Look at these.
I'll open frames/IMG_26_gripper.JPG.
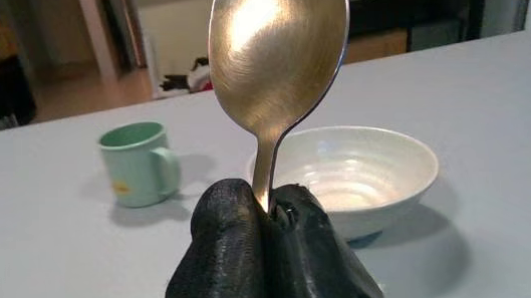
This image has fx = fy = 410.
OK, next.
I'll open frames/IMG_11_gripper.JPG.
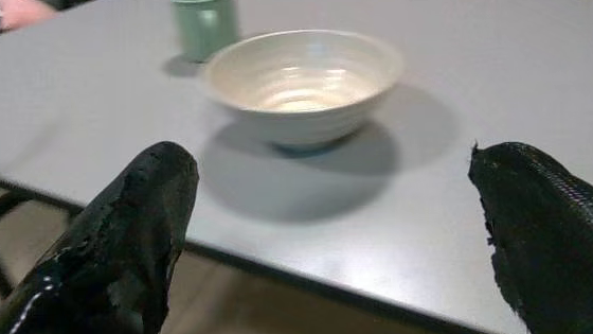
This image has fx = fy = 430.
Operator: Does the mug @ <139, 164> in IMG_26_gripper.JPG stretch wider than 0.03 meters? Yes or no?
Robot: yes
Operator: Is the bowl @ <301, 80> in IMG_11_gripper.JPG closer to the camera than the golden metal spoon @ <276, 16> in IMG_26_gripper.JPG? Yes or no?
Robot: no
